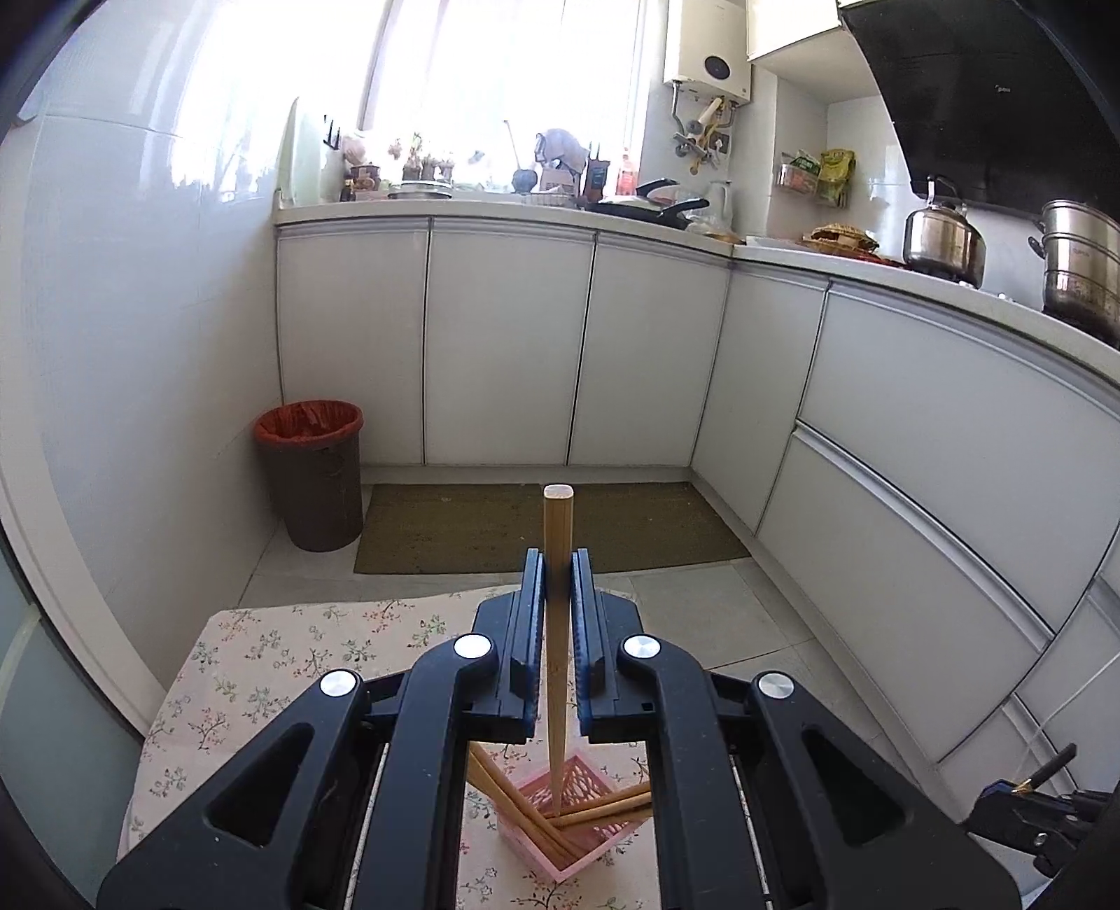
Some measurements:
Hey, how wide's the white cabinets?
(A) 11.7 centimetres (B) 21.2 centimetres (C) 38.6 centimetres (D) 6.4 centimetres

C

Which is at less depth: the floral-clothed worktop or the bamboo chopstick?
(A) the floral-clothed worktop (B) the bamboo chopstick

B

Tell me: the white cabinets or the brown bin, which is nearer the camera?
(A) the brown bin (B) the white cabinets

A

